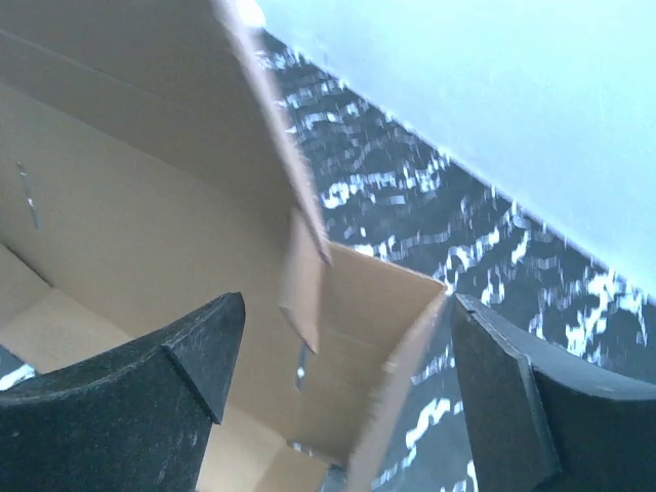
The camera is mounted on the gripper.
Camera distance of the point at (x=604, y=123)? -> around 44.0 centimetres
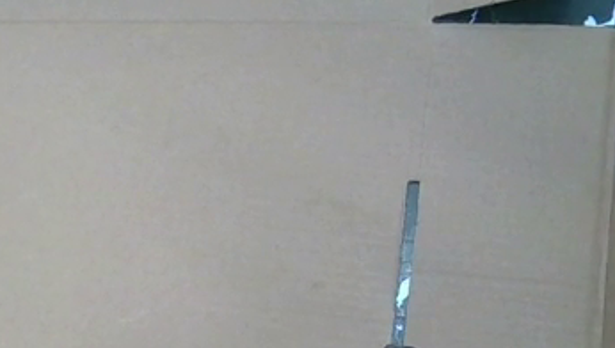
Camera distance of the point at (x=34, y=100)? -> around 32.0 centimetres
